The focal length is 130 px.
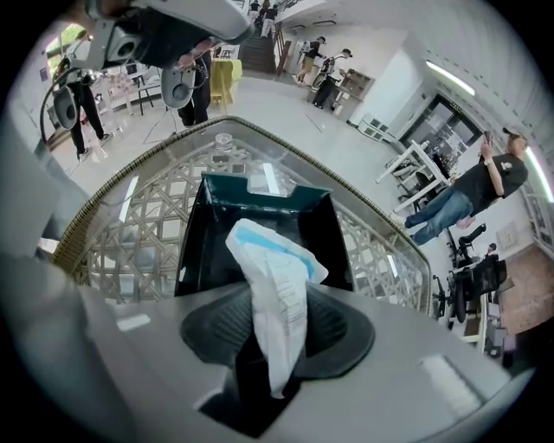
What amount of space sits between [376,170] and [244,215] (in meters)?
2.459

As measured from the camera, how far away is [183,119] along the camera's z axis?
1041 millimetres

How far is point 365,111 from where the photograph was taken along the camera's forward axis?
7.607 ft

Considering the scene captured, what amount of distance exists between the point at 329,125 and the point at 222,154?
286.0 cm

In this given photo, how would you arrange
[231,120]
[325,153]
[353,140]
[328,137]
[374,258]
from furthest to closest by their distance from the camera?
[353,140]
[328,137]
[325,153]
[231,120]
[374,258]

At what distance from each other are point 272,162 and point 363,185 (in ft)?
5.473

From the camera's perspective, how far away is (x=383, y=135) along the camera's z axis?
2.732 m

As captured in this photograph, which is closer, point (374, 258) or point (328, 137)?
point (374, 258)

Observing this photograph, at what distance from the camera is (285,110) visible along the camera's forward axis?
6.521 ft

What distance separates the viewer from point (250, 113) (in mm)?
1615

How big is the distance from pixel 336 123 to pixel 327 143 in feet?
4.366

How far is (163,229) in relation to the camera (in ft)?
0.410

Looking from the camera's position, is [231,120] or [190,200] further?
[231,120]

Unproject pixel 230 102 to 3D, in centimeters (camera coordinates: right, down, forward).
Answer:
(-77.2, -183.0, 160.4)

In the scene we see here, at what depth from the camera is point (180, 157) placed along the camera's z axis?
0.173 metres

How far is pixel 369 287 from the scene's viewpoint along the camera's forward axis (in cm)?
16.0

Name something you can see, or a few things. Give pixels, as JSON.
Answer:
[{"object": "black box", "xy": [194, 247]}]

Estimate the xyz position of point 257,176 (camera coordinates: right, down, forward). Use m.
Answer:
(-0.035, -0.066, 0.202)
